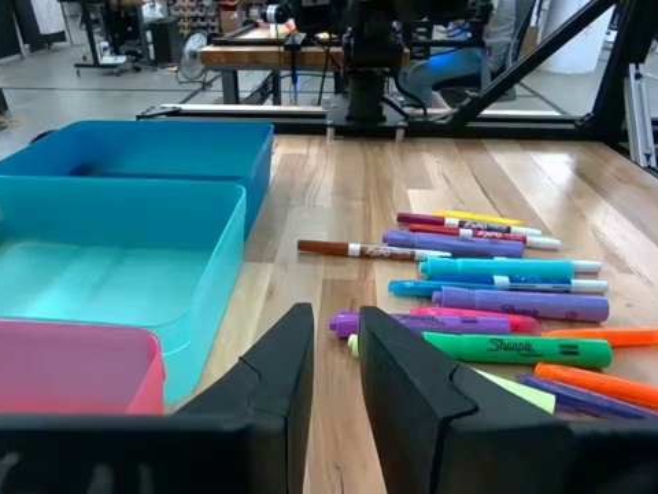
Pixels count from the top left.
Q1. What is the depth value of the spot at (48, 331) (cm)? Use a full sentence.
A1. The spot at (48, 331) has a depth from the camera of 21.4 centimeters.

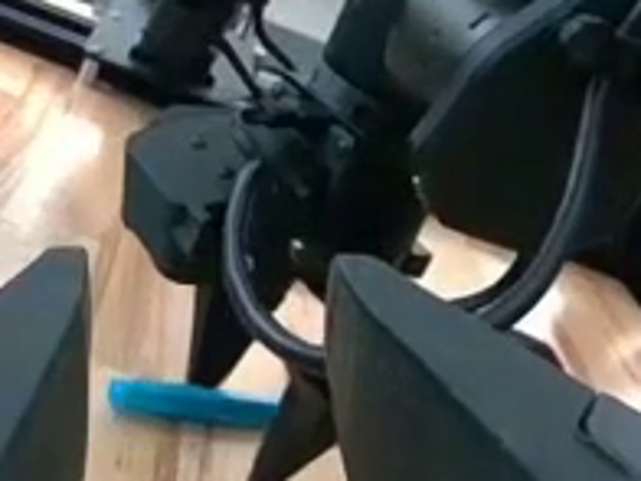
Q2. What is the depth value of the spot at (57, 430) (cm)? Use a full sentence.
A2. The spot at (57, 430) has a depth from the camera of 8.0 centimeters.

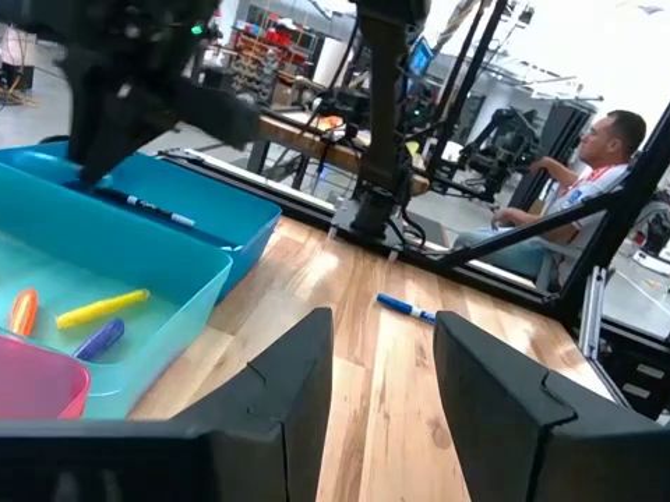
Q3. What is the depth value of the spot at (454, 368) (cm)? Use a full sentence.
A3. The spot at (454, 368) has a depth from the camera of 9.1 centimeters.

